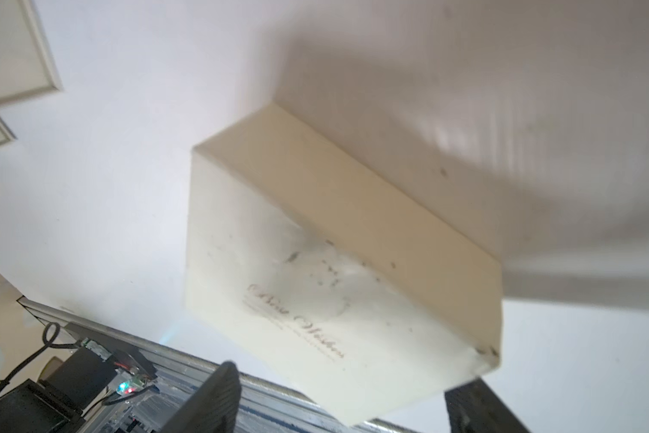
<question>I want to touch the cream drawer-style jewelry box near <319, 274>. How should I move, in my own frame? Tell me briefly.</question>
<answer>4 mm to the left, 40 mm up and 1 mm forward.</answer>
